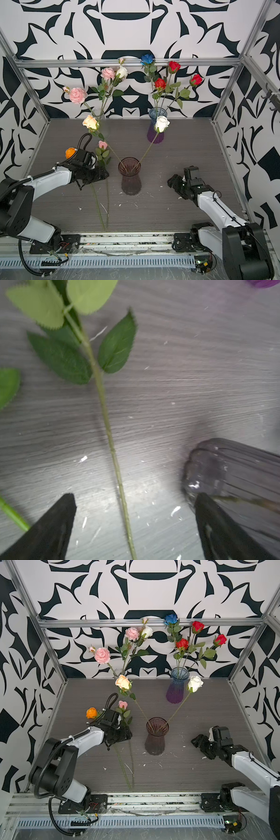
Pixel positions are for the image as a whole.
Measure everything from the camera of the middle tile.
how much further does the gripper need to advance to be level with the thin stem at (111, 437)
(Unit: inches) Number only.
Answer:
3.0
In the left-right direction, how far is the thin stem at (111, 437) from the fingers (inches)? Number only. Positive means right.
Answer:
-0.8
